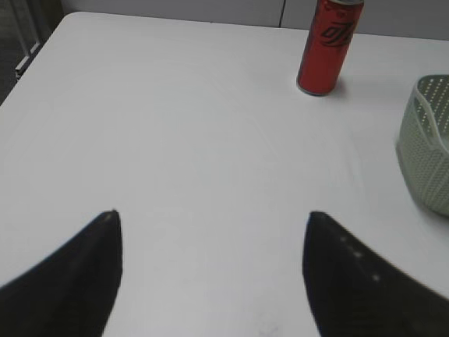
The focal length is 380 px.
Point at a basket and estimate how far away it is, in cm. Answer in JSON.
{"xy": [426, 140], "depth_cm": 38.2}
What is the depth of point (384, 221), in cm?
39.9
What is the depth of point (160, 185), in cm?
41.6
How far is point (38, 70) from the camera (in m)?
0.548
